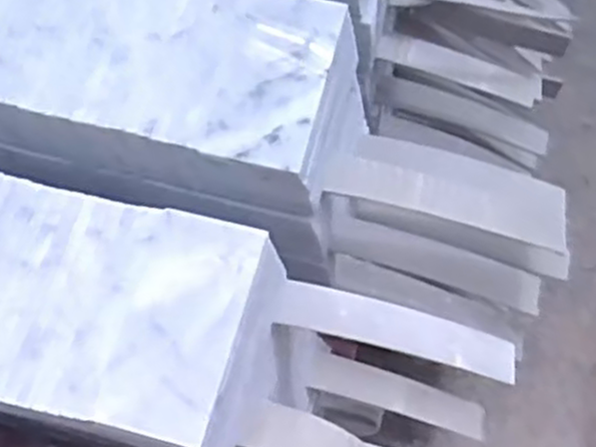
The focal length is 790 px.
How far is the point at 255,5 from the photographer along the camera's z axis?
0.647m

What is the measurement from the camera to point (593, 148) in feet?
4.580

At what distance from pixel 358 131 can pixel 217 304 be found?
30.0 cm

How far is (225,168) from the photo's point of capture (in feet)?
2.009

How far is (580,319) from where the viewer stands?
1245 mm

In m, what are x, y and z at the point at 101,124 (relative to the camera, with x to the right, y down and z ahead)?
(-0.149, -0.075, 0.611)

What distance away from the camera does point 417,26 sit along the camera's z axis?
0.995m

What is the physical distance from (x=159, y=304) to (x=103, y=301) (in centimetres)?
4.0

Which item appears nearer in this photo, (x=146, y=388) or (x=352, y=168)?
(x=146, y=388)

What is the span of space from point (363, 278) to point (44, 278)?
0.354 meters

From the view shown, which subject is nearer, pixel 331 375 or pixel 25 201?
pixel 25 201

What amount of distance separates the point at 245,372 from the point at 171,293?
0.265 ft

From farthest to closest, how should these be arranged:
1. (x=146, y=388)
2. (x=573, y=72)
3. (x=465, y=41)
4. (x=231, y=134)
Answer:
(x=573, y=72) → (x=465, y=41) → (x=231, y=134) → (x=146, y=388)

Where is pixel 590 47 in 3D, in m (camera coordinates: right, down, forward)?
(0.573, -0.345, 1.535)

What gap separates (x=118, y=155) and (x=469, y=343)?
32.2 centimetres

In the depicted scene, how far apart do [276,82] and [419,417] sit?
38.9 centimetres

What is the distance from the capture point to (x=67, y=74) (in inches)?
24.62

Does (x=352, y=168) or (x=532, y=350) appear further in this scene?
(x=532, y=350)

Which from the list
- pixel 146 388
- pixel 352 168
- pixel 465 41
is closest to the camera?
pixel 146 388

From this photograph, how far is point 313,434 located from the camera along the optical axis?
0.612 meters

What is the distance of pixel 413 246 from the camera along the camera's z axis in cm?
76.2

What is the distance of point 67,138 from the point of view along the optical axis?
2.108 ft

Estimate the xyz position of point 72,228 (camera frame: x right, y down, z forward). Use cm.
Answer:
(-16.3, 0.3, 58.2)
